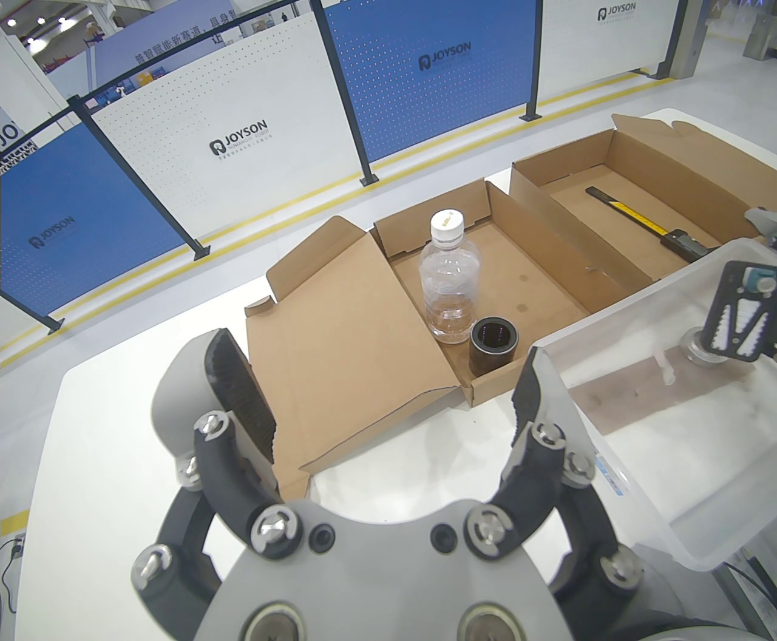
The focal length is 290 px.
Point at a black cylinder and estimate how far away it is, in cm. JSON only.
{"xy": [492, 337], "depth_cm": 33.8}
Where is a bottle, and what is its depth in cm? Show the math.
Position in the image: (449, 261)
Edges: (420, 276), (478, 276)
Apparent size = 478 - 420 = 58 px
Physical size ≈ 6.0 cm
Distance = focal length * physical size / apparent size = 290 * 6.0 / 58 = 30.0 cm
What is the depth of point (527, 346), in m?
0.374
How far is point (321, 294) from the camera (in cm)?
46.4
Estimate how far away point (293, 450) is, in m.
0.358
